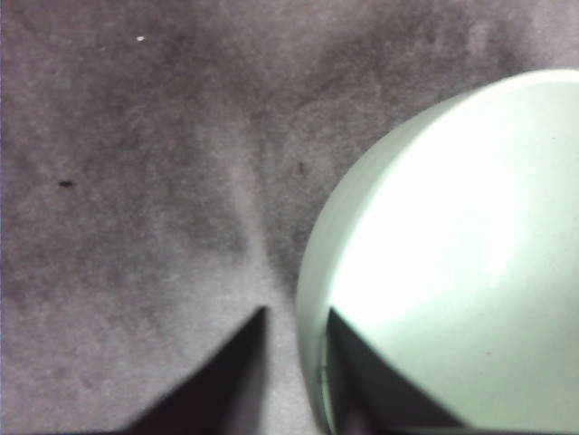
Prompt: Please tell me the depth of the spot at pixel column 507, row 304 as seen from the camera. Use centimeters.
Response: 16.2 centimeters

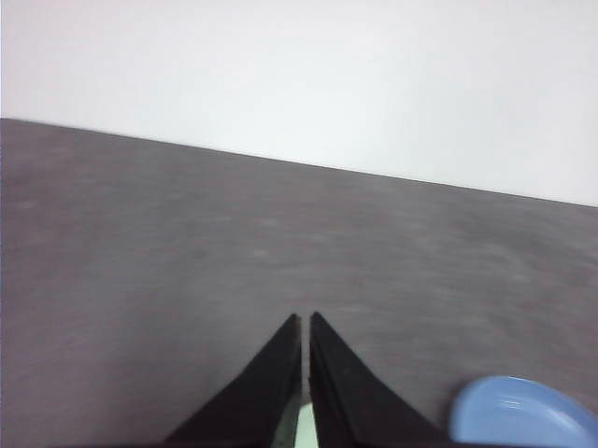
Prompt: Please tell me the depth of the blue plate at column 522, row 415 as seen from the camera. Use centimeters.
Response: 44.9 centimeters

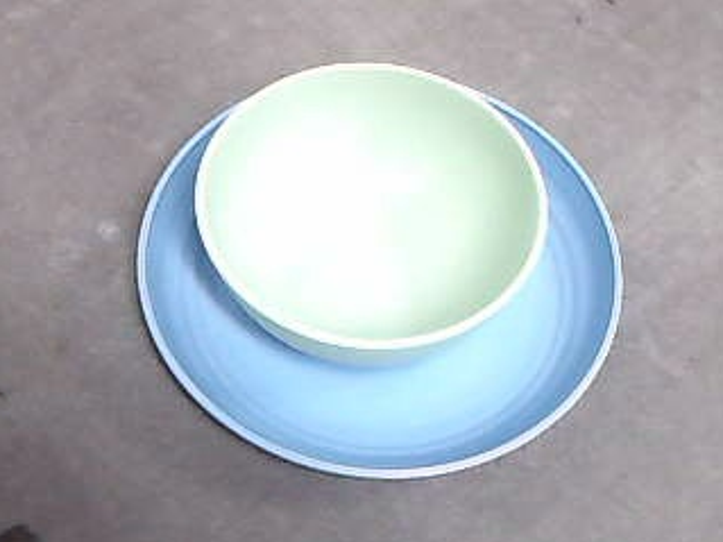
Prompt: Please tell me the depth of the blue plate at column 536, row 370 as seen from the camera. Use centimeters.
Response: 41.5 centimeters

